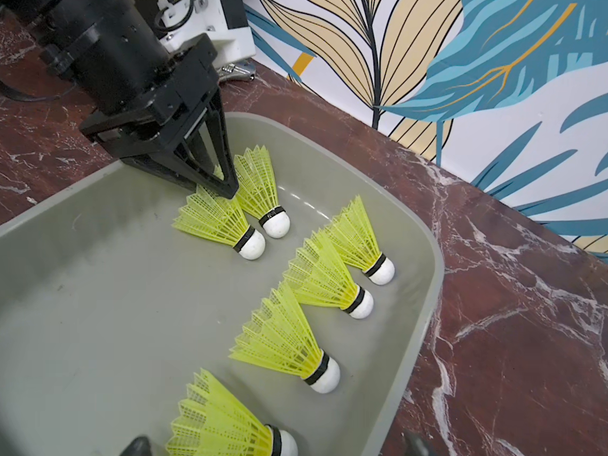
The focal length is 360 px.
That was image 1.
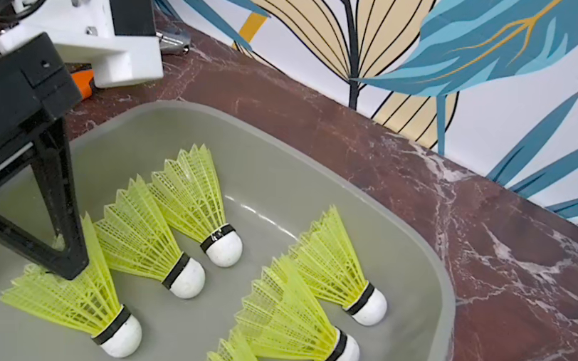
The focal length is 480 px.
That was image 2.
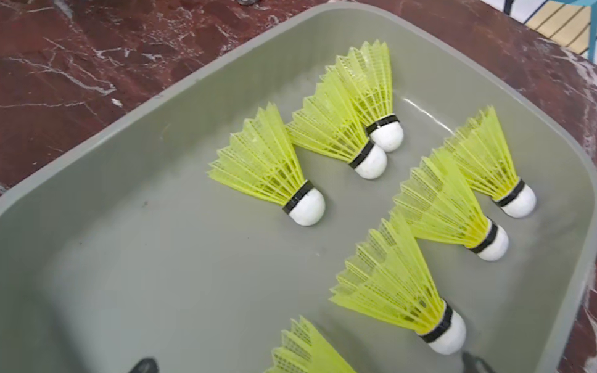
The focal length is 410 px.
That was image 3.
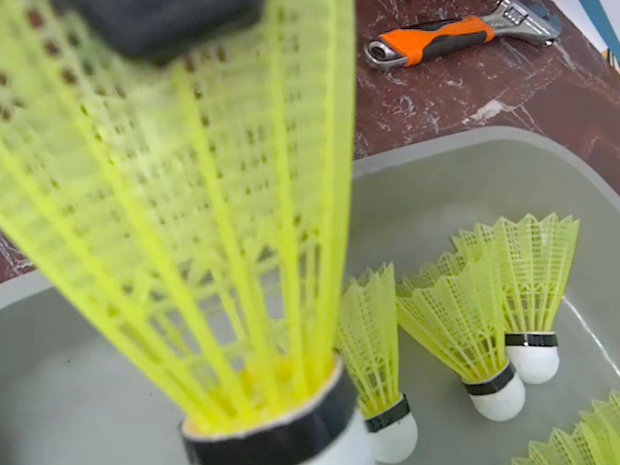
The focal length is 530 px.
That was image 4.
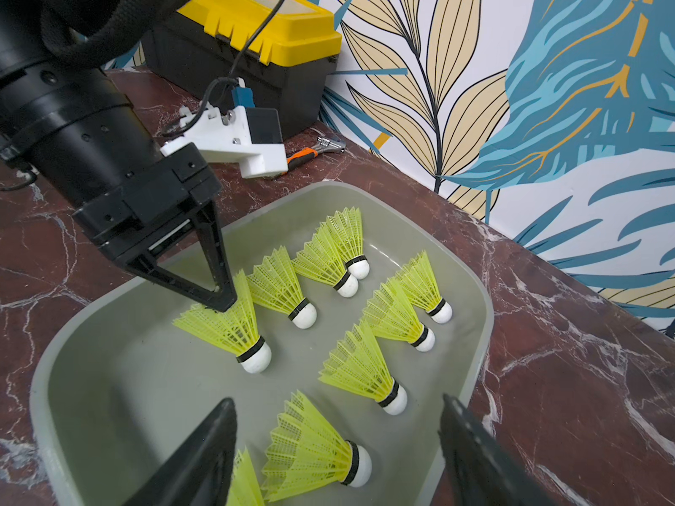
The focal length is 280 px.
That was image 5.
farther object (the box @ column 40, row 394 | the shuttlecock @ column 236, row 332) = The shuttlecock
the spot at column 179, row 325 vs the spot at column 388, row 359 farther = The spot at column 388, row 359
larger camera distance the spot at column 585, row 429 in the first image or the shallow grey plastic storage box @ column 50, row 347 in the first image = The spot at column 585, row 429 in the first image
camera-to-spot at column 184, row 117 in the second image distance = 0.372 m
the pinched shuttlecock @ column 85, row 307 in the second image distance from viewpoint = 0.252 m
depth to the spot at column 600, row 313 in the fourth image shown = 0.320 m
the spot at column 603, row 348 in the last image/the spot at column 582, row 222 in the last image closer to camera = The spot at column 603, row 348 in the last image
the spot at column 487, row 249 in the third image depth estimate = 0.290 m
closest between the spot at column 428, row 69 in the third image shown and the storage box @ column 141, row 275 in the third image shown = The storage box @ column 141, row 275 in the third image shown
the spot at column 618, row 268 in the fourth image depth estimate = 0.305 m
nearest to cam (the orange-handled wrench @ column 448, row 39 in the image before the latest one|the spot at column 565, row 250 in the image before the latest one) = The spot at column 565, row 250 in the image before the latest one
